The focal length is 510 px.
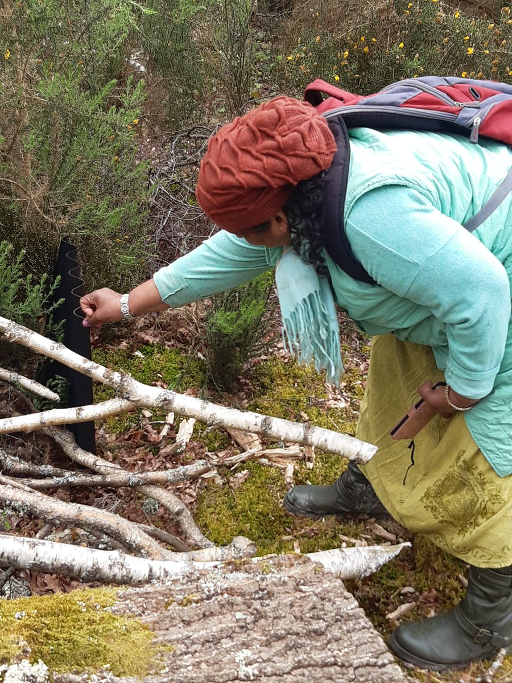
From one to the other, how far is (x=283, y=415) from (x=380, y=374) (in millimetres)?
1260

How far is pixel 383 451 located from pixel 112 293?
1.40 m

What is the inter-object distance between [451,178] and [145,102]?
456 cm

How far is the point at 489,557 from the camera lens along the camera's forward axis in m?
1.88

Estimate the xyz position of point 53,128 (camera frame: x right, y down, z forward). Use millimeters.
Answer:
(-1159, -1215, 2924)

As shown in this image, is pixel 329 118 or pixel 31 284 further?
pixel 31 284

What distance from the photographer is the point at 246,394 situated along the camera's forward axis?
11.7ft

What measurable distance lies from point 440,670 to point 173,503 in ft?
4.52

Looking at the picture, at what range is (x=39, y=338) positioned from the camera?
2.23 m

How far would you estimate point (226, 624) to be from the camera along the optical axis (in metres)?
1.44

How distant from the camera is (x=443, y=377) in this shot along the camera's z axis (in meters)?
1.97

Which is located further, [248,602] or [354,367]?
[354,367]

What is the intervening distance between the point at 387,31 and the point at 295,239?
16.4 ft

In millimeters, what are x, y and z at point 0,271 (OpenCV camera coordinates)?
(-1320, -364, 2646)

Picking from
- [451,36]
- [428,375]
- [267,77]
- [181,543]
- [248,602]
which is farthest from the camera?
[267,77]

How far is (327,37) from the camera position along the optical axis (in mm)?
5426

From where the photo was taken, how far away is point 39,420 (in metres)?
2.24

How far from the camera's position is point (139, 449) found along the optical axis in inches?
123

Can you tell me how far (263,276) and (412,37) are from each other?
364 centimetres

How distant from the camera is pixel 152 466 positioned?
9.77 ft

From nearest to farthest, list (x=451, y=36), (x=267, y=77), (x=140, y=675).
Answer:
(x=140, y=675) → (x=451, y=36) → (x=267, y=77)

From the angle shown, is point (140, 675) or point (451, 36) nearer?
point (140, 675)

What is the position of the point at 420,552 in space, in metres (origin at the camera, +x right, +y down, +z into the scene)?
(0.82, 1.06, 2.55)
